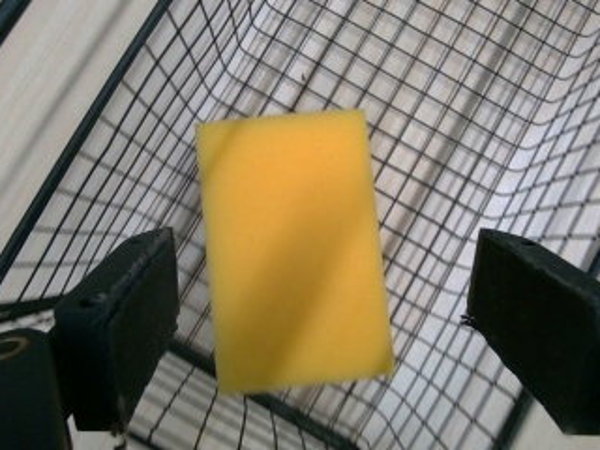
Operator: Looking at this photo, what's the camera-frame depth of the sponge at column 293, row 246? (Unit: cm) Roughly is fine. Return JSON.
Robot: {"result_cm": 15}
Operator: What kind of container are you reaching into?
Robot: A dark wire mesh basket
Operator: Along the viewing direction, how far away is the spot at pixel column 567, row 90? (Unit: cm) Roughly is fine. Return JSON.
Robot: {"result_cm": 20}
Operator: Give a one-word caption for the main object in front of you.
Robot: Sponge
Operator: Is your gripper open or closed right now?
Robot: My gripper is open, with its two black fingers spread apart.
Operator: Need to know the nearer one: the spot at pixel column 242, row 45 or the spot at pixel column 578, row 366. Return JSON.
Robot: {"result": "spot at pixel column 578, row 366"}
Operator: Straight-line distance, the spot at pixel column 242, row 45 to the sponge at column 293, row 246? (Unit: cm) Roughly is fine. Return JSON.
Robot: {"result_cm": 11}
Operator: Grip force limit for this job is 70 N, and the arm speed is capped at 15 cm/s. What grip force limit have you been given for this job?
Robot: 70 N
